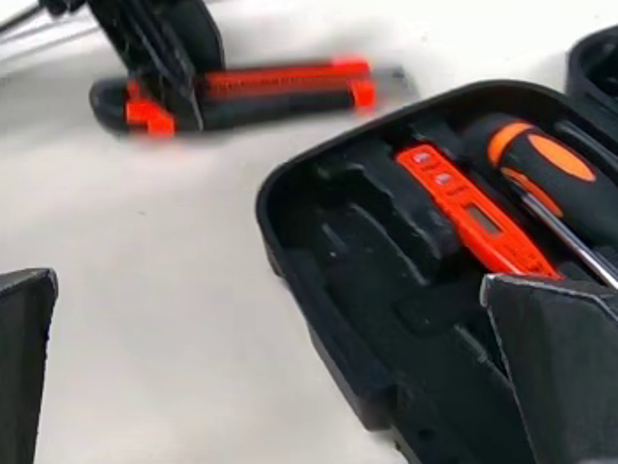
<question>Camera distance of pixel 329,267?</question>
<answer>It's roughly 0.256 m from the lens.</answer>
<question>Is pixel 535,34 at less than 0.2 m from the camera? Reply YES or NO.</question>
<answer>NO</answer>
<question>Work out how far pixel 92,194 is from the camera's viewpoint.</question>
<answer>Approximately 0.300 m.</answer>
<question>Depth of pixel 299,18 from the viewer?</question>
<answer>0.389 m, roughly.</answer>
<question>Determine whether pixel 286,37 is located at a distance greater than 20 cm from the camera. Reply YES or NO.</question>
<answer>YES</answer>
